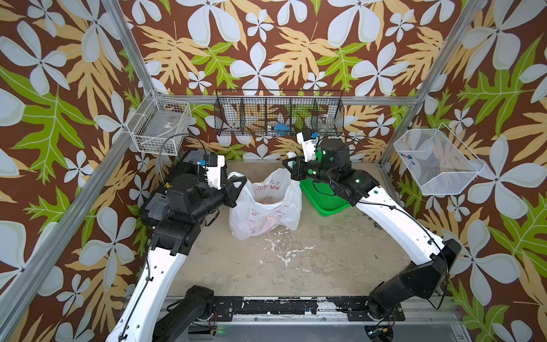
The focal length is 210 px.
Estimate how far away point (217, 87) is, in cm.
92.5
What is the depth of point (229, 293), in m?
0.80
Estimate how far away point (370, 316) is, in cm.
73.1
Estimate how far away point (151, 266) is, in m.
0.42
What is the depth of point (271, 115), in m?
1.00
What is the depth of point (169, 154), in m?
0.82
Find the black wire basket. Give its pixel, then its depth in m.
(257, 113), 0.998 m
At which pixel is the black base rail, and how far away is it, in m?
(356, 309), 0.753 m
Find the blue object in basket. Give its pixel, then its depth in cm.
(282, 129), 95.9 cm
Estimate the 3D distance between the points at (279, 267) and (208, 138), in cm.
76.1
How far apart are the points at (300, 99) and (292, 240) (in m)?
0.63
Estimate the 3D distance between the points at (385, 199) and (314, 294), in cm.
50.6
